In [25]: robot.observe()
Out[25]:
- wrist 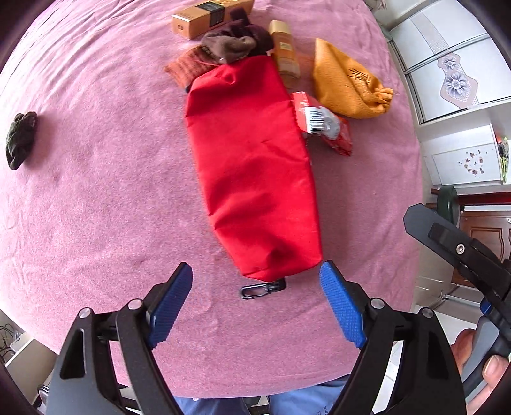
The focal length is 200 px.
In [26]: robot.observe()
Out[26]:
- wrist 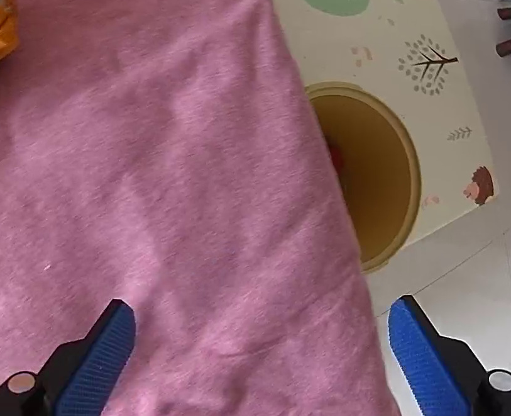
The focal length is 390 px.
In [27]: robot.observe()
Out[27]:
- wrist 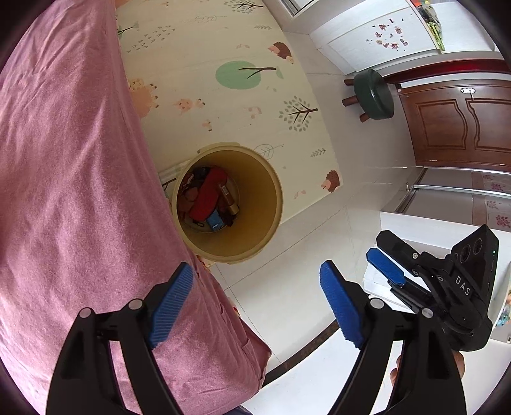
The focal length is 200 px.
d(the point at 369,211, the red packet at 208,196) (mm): 1113
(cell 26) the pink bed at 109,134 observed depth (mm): 211
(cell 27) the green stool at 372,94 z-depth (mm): 801
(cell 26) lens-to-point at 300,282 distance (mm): 242
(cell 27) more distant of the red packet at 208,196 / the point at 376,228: point at 376,228
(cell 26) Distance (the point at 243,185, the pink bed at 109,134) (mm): 86
